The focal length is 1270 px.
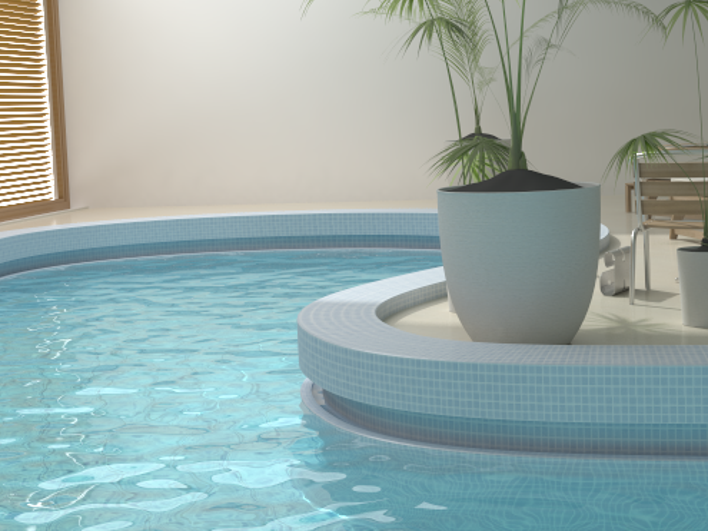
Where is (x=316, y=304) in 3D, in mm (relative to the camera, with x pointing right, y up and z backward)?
(-178, -182, -6018)

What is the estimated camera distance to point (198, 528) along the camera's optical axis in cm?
386

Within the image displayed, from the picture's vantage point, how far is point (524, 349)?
4.71 metres

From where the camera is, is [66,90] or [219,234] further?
[66,90]

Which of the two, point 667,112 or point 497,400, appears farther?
point 667,112

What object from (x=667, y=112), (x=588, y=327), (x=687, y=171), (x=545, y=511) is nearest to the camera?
(x=545, y=511)

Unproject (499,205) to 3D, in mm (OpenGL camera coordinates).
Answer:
(560, 232, -4908)

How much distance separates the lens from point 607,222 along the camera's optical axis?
10318 mm

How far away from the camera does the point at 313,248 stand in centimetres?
1164

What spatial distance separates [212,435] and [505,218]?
1419 mm

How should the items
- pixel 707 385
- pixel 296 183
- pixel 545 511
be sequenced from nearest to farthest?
pixel 545 511
pixel 707 385
pixel 296 183

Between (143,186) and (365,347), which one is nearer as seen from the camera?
(365,347)

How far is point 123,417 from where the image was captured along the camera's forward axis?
17.5 ft

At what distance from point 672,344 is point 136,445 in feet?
7.08

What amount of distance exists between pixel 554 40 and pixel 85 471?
9684 millimetres

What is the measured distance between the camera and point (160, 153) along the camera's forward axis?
14.3 meters

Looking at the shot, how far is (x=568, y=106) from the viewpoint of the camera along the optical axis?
13244 millimetres

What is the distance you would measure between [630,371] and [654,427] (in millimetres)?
255

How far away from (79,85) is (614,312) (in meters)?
9.76

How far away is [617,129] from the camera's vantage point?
13174 millimetres

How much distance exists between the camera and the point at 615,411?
442 cm

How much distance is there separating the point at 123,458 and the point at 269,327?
282cm

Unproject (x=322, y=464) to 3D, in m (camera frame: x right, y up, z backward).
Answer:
(-0.11, -0.70, -4.52)
